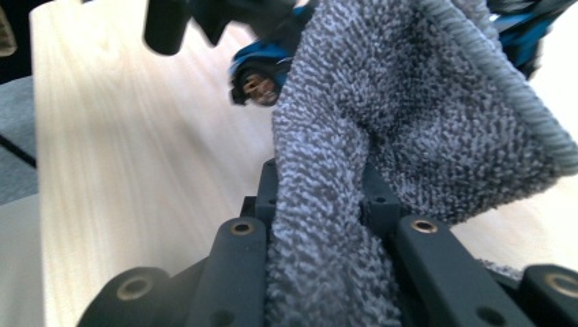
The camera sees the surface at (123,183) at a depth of 20.4 centimeters.
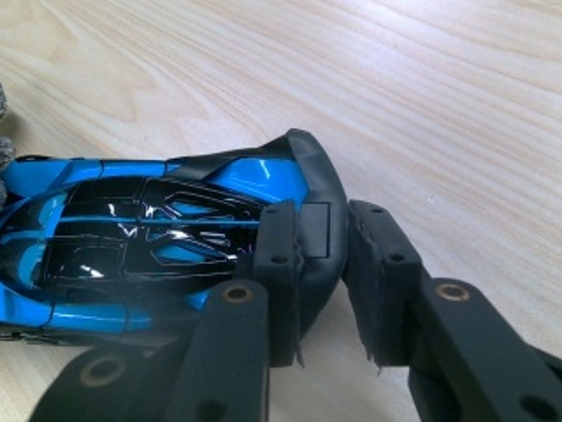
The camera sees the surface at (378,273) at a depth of 7.4 centimeters.
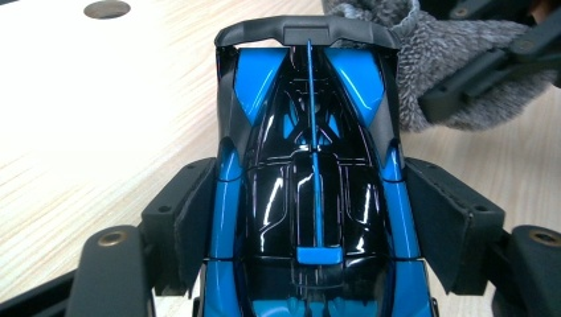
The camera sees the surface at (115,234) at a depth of 6.6 centimeters.
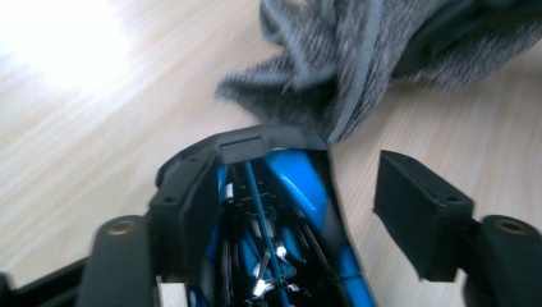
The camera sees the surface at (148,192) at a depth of 13.3 centimeters.
